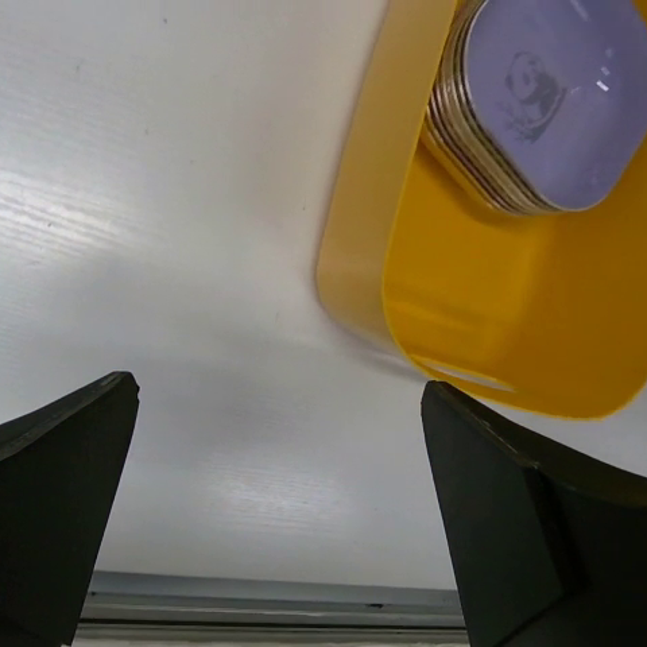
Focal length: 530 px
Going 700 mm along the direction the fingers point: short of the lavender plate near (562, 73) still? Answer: no
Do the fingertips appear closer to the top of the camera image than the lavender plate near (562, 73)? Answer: no
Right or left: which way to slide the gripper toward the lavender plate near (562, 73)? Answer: right
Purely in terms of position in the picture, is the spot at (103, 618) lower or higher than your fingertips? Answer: lower
